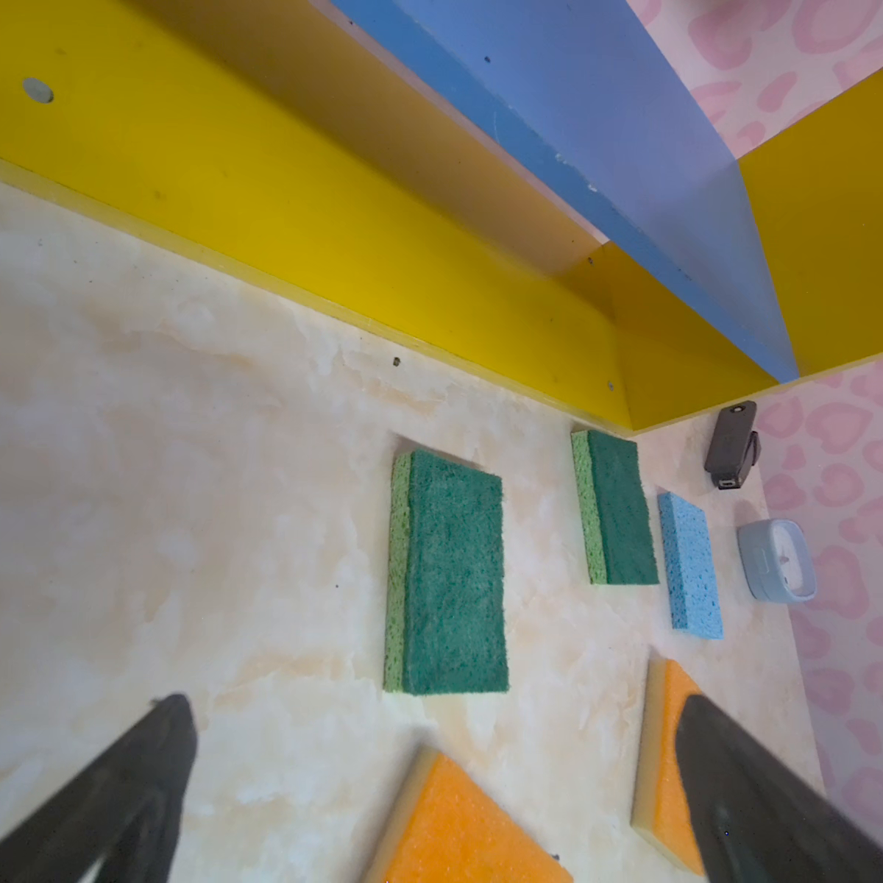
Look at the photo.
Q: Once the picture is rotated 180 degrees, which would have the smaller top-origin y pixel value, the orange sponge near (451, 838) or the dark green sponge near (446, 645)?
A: the orange sponge
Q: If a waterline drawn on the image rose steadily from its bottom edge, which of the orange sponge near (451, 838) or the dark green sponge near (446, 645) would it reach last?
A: the dark green sponge
